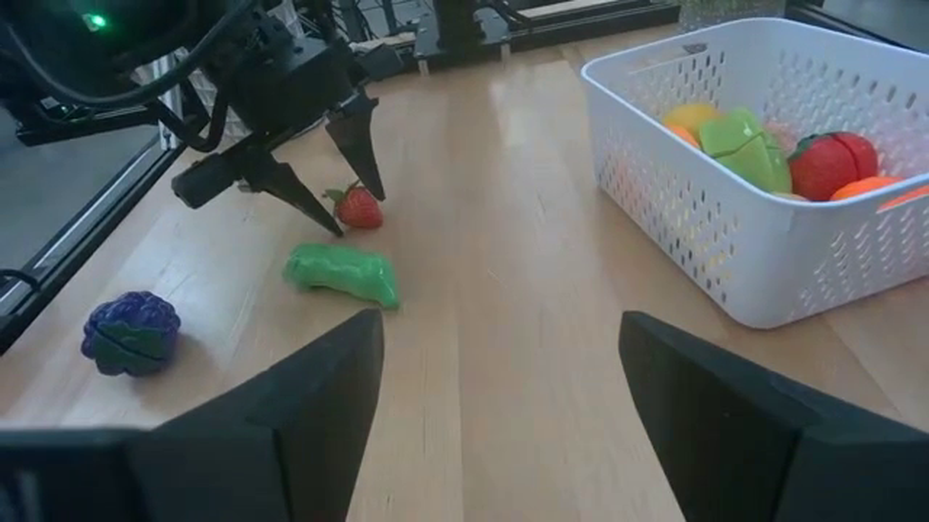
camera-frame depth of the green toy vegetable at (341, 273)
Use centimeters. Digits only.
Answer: 29.8
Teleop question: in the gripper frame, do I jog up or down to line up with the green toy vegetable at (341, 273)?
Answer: down
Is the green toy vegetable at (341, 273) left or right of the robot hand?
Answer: left
